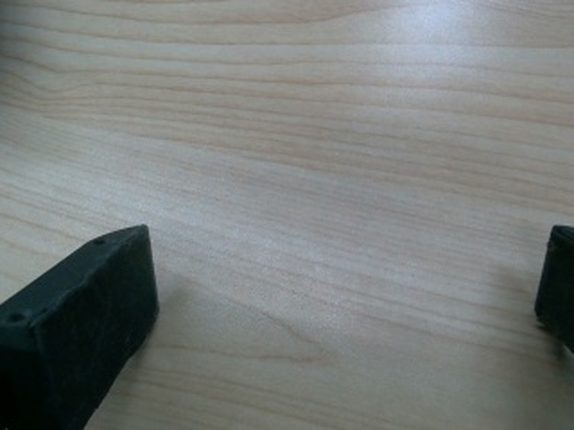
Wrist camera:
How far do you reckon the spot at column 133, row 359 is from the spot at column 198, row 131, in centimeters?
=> Roughly 6.7 centimeters in a straight line.
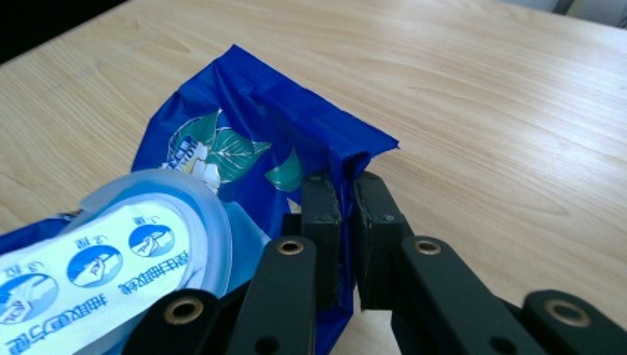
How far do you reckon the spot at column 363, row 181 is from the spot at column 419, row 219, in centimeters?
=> Roughly 7.8 centimeters in a straight line.
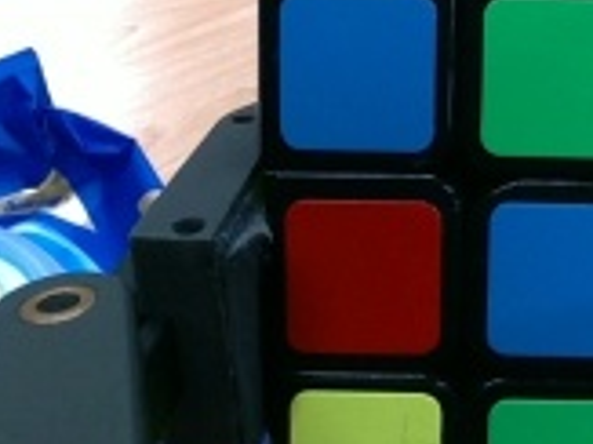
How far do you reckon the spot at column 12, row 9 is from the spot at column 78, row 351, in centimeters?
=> Roughly 31.1 centimeters in a straight line.
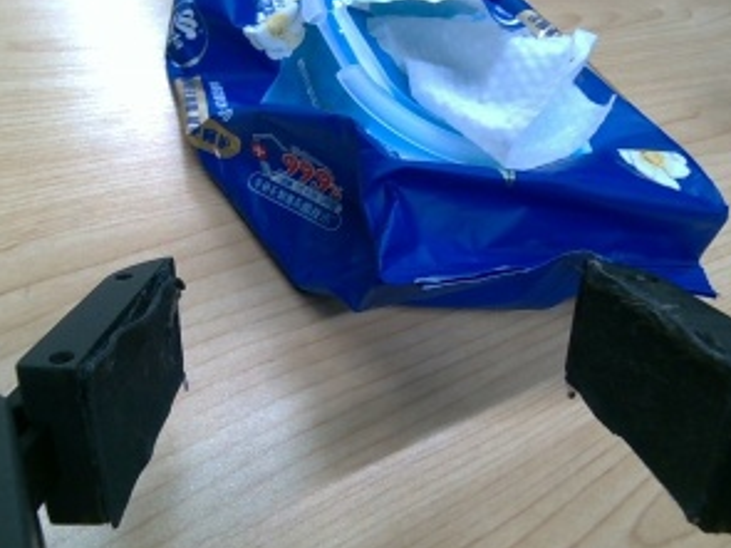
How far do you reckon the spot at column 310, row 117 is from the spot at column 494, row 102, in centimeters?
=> Roughly 5.3 centimeters in a straight line.
